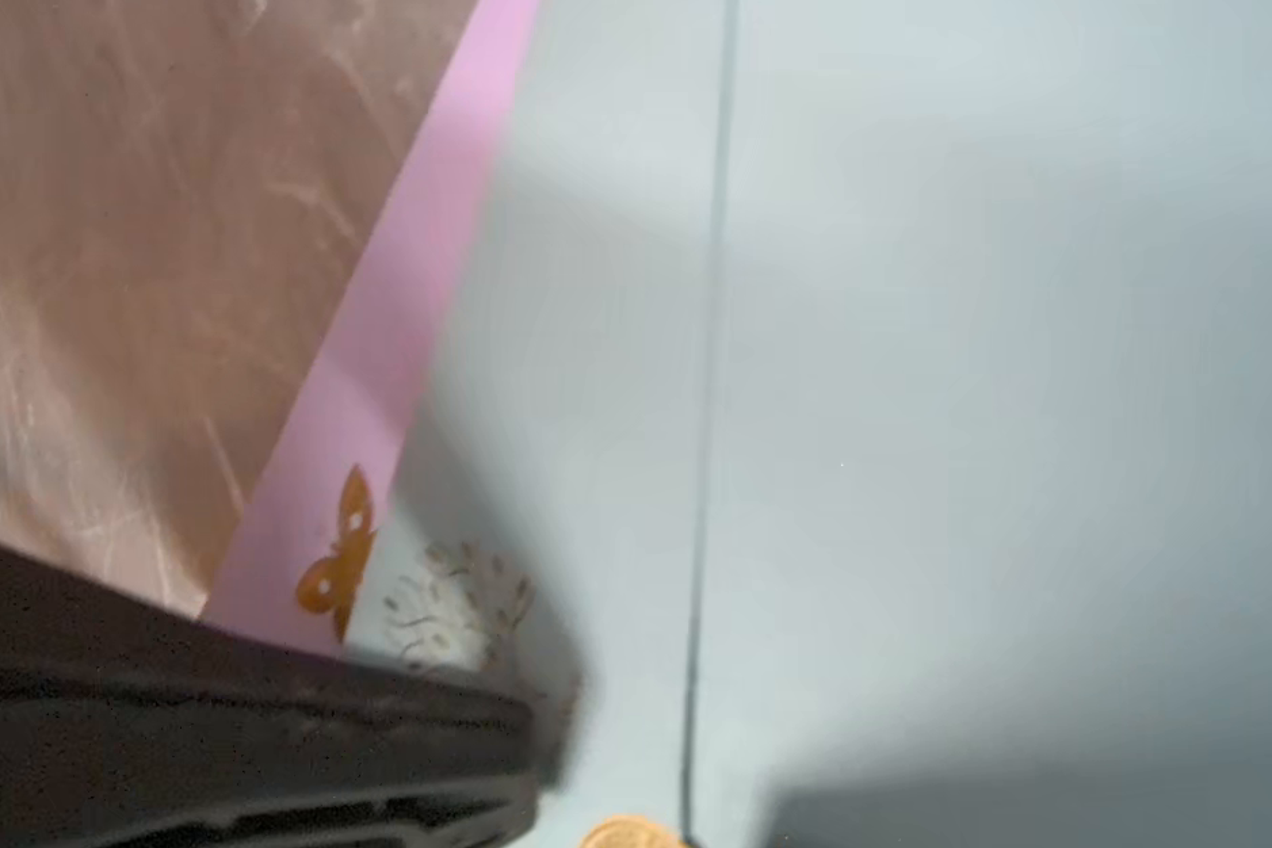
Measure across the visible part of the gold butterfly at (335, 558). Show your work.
True size ≈ 2.3 cm
Edges: (318, 615), (363, 473)
Size in the image = sqrt((363 - 318)^2 + (615 - 473)^2) = 149 px
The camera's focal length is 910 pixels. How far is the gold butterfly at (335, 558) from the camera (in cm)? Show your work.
Depth = focal length * true size / size in the image = 910 * 2.3 / 149 = 14.0 cm
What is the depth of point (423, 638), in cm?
13.1
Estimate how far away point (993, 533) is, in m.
0.087
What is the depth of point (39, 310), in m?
0.200
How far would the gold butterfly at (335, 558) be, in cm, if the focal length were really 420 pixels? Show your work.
Depth = focal length * true size / size in the image = 420 * 2.3 / 149 = 6.5 cm
